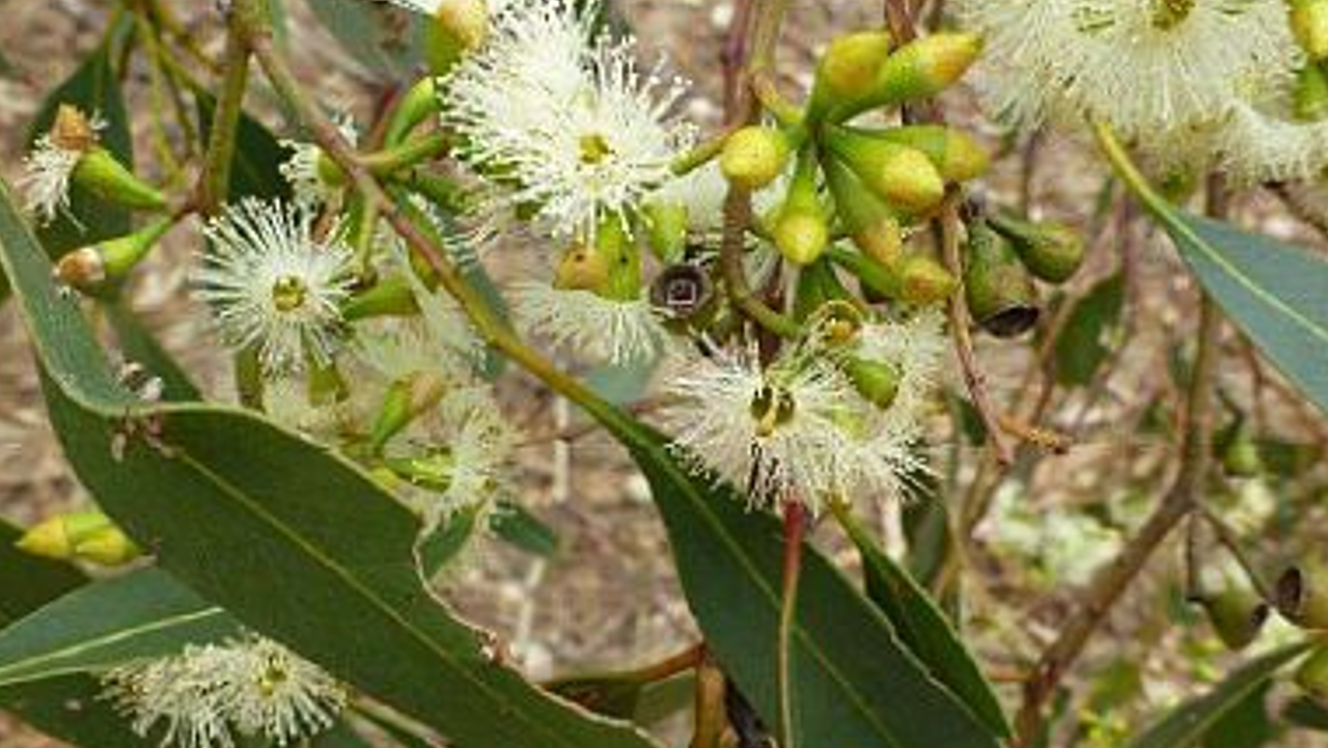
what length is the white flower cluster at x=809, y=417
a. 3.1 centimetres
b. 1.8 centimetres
a.
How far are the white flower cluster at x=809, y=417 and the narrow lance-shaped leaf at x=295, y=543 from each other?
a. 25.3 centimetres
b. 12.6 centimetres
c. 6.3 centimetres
c.
